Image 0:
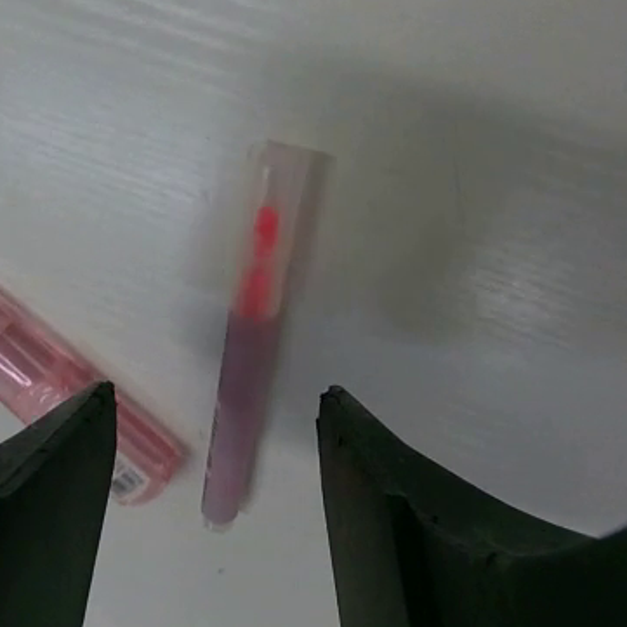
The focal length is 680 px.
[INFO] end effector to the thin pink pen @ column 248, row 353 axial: 2 centimeters
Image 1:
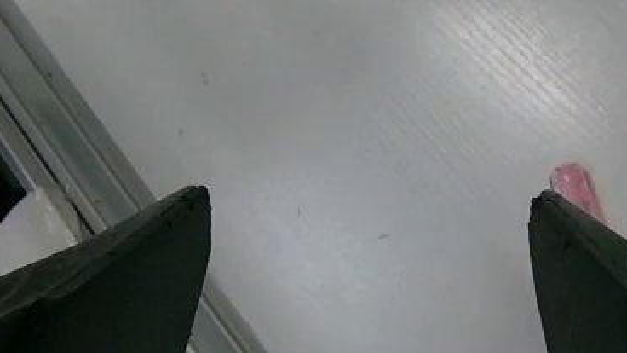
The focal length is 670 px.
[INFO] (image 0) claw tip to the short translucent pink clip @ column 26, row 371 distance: 6 centimeters
